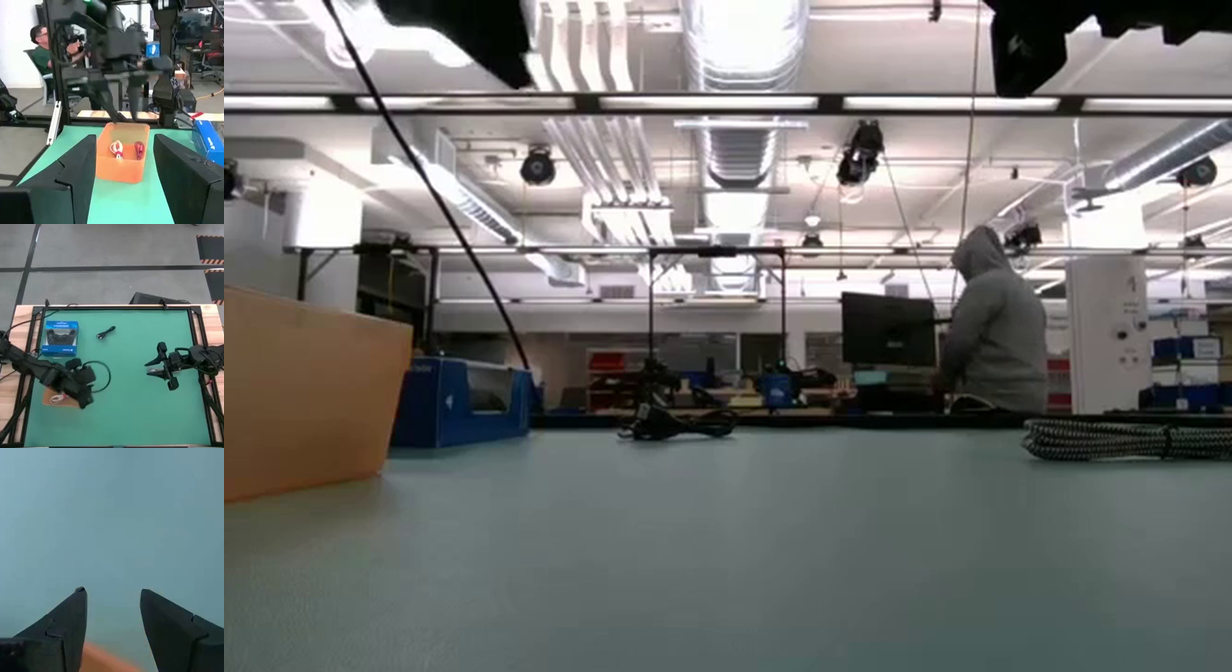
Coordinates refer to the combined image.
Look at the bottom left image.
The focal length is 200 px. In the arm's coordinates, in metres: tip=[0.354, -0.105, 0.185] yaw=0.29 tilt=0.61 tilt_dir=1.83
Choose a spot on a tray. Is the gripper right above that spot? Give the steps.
Tray: at (104, 658)
Spot straight below the gripper: (101, 608)
Gap right in the image: about 0.003 m
Gap up in the image: about -0.069 m
Image right, in the arm's axes = (cos(yaw), sin(yaw)) = (cos(0.29), sin(0.29)) = (0.958, 0.286)
Image up, in the arm's axes = (-sin(yaw), cos(yaw)) = (-0.286, 0.958)
Move = gap right * image right + gap up * image up = 0.003 * (0.958, 0.286) + (-0.069) * (-0.286, 0.958) = (0.023, -0.065) m
New position = tip + move = (0.354, -0.105) + (0.023, -0.065) = (0.377, -0.170) m
Length of the move = sqrt(0.023^2 + (-0.065)^2) = 0.069 m
Lined up (within 0.02 m)? 0.069 >= 0.02, so no
